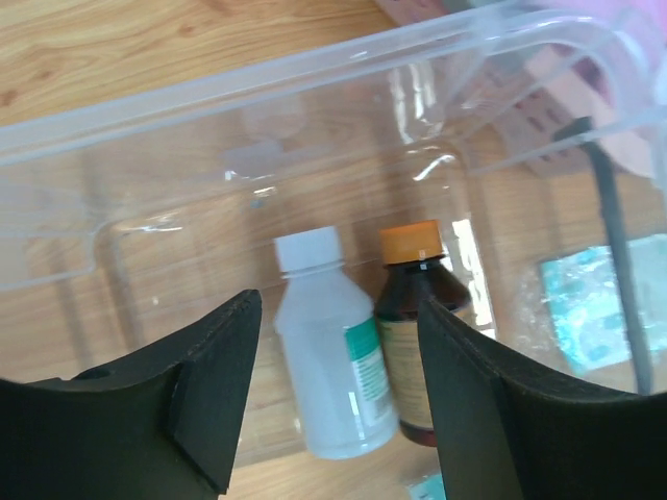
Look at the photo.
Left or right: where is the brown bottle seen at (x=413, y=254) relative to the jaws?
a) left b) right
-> b)
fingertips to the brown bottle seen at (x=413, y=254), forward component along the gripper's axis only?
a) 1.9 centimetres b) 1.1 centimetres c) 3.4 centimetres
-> c)
